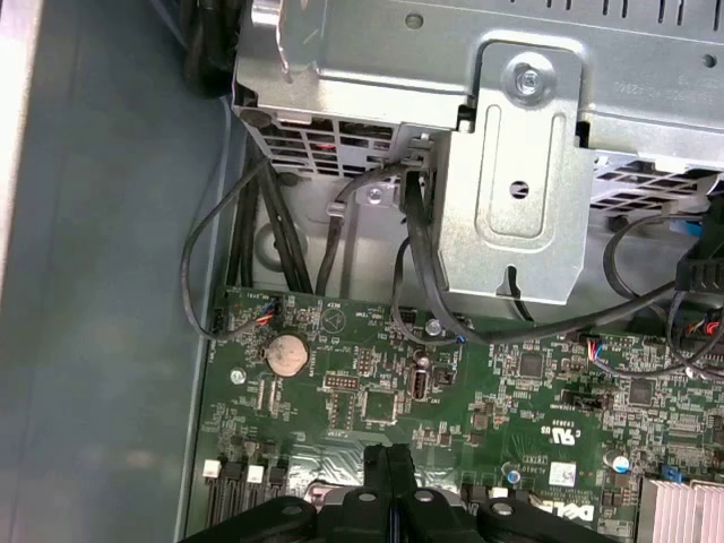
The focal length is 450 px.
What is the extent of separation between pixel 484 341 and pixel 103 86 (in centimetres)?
17.4

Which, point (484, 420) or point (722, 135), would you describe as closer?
point (722, 135)

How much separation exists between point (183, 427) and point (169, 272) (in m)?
0.082

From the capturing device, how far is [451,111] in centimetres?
14.8

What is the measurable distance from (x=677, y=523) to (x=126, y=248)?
27.3 cm

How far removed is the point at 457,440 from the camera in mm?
225

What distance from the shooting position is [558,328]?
0.714ft

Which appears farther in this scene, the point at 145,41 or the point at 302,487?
the point at 302,487

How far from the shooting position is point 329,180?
243 mm

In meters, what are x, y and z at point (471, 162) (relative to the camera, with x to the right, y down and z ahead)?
(0.036, -0.037, 0.146)

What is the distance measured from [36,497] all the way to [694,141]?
0.220m

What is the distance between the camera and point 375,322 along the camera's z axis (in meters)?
0.226

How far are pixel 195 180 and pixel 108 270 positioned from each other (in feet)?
0.228

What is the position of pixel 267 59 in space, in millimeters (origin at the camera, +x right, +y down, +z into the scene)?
(-30, -71, 147)

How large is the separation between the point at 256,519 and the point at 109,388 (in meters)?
0.072

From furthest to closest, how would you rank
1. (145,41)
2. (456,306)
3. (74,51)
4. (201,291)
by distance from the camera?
(456,306) → (201,291) → (145,41) → (74,51)

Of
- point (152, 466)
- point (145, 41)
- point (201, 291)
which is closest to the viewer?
point (145, 41)

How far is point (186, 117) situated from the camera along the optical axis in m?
0.171

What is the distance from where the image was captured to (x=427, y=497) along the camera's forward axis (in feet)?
0.356

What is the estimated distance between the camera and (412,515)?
0.327 feet

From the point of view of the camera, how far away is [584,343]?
0.214 metres

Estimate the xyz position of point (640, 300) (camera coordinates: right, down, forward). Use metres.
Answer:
(0.133, 0.011, 0.210)
